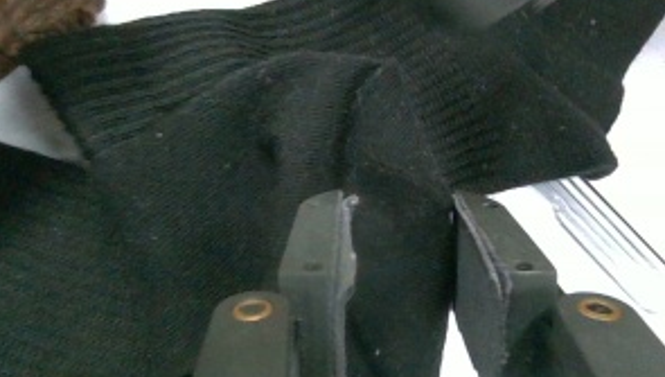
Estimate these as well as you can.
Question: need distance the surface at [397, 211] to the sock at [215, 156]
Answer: 3.8 centimeters

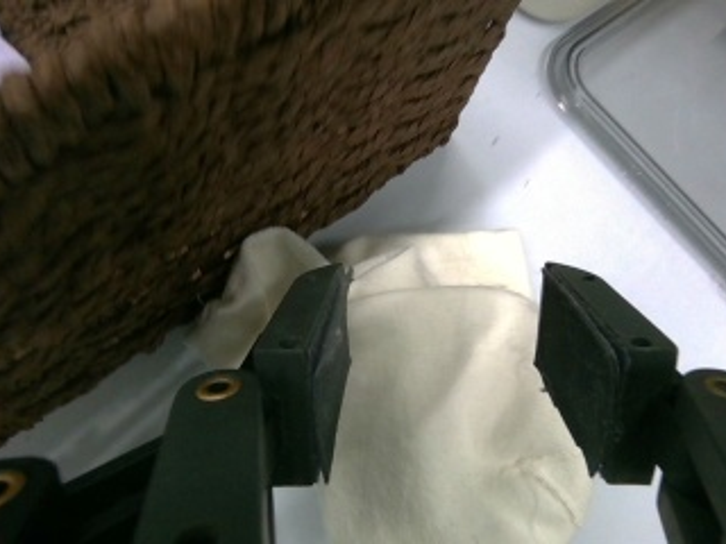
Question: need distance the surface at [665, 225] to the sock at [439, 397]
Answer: 12.8 centimeters

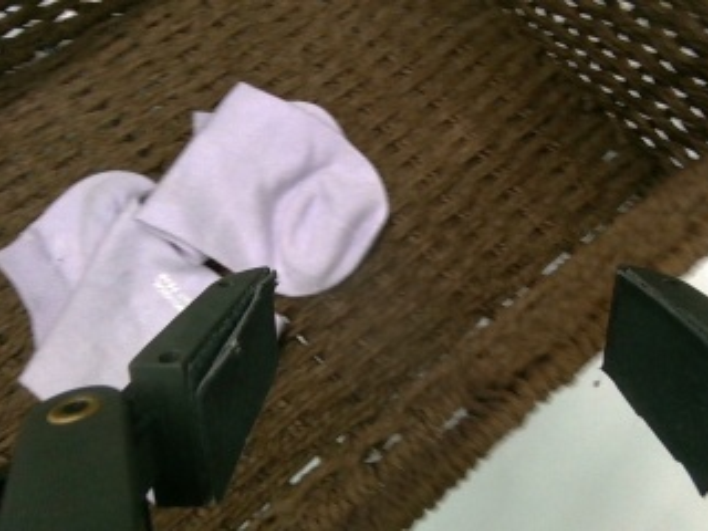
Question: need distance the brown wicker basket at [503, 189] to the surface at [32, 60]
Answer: 24.6 centimeters

